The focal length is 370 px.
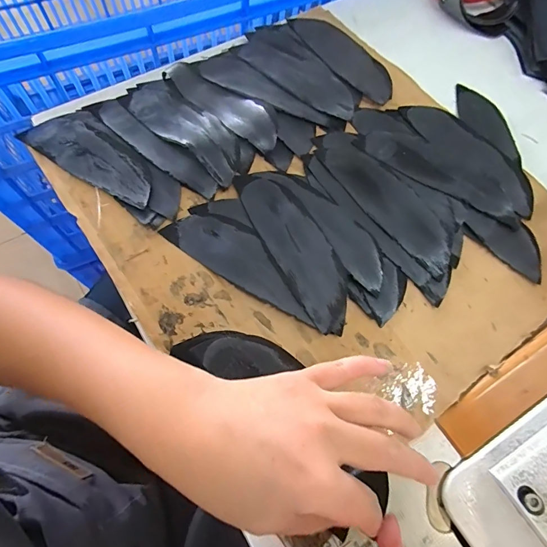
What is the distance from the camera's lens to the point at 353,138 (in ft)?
1.15

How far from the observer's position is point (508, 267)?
310 mm

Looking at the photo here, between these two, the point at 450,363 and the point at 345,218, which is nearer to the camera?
the point at 450,363

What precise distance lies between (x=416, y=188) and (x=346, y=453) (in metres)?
0.24

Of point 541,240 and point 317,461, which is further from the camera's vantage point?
point 541,240

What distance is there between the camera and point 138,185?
0.32 meters

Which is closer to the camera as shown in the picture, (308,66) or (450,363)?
(450,363)

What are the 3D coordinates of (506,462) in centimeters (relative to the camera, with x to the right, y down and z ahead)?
(15.7, 12.7, 25.3)

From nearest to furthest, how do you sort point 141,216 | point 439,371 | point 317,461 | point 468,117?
point 317,461 → point 439,371 → point 141,216 → point 468,117

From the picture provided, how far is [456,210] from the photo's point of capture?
322 mm

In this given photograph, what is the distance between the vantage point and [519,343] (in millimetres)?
287

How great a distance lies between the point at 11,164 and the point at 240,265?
36.9 centimetres

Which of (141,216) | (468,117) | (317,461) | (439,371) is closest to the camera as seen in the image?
(317,461)

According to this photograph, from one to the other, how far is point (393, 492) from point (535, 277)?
0.20 meters

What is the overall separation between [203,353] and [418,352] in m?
0.16

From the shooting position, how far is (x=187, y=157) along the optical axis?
1.075ft

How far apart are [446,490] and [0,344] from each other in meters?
0.30

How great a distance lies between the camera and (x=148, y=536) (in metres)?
0.36

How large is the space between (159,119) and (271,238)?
0.16m

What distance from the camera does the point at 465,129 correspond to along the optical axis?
0.36 metres

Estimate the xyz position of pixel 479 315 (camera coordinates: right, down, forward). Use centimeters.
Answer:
(16.2, 3.3, 29.4)

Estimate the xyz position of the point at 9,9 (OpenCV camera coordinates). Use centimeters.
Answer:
(-49.7, -49.6, 68.3)

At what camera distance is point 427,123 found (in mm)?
362
